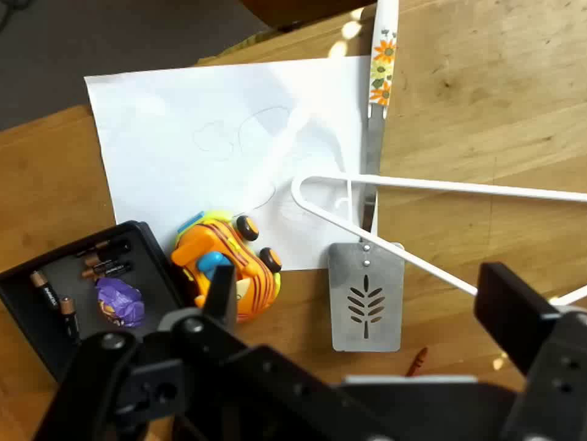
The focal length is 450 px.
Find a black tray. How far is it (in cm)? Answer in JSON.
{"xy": [40, 322], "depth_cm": 48.5}
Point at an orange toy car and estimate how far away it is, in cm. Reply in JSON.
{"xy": [211, 247], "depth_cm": 42.7}
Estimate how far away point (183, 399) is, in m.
0.12
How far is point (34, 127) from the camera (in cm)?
45.3
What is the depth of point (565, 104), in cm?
42.2
